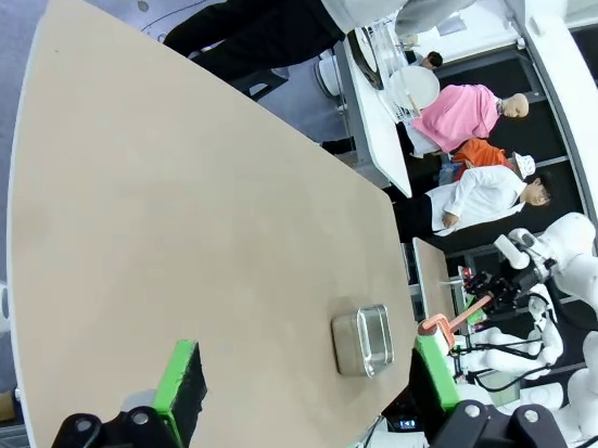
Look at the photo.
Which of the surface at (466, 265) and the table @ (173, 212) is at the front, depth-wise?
the table @ (173, 212)
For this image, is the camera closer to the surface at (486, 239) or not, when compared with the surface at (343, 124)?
no
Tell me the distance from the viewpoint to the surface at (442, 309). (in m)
2.4 m
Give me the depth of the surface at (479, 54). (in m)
4.2 m
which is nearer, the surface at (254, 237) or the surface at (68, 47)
the surface at (68, 47)
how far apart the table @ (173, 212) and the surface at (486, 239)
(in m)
4.7 m
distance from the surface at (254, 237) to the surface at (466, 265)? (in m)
4.6 m
